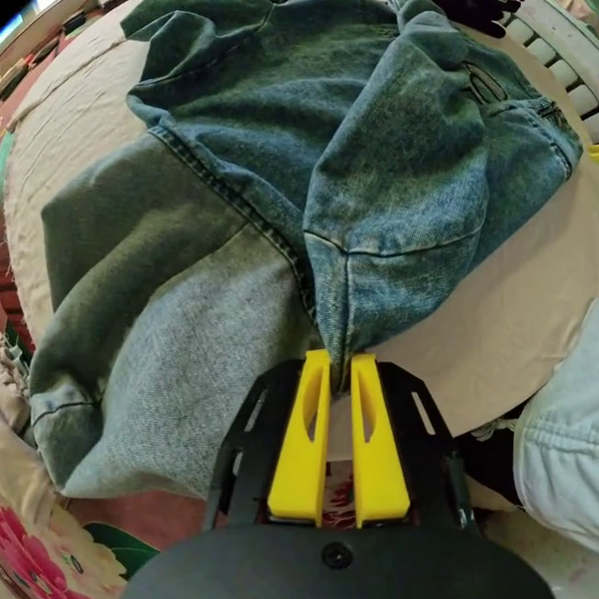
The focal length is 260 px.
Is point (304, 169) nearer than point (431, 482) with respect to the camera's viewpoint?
No

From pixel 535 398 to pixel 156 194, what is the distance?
1.379ft

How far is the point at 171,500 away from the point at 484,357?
0.409 m

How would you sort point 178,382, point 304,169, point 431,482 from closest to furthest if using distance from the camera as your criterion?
1. point 431,482
2. point 178,382
3. point 304,169

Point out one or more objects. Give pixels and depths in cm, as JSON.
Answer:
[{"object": "blue denim hoodie", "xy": [282, 156], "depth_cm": 19.5}]

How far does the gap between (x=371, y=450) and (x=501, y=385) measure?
23.9cm

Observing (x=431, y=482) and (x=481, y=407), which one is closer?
(x=431, y=482)

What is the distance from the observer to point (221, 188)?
0.165 meters

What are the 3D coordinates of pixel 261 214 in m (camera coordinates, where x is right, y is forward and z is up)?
(-0.026, 0.172, 0.058)

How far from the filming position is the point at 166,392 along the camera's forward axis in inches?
5.15

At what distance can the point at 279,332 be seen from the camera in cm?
15.9

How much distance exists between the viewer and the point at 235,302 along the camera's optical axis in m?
0.159

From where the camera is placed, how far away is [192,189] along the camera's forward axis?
0.162 meters

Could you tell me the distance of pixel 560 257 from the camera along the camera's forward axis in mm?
232

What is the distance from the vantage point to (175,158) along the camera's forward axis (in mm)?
151

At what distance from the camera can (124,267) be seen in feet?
0.529

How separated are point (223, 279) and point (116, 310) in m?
0.083

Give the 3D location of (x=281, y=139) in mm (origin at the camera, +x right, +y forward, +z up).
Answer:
(-20, 203, 136)
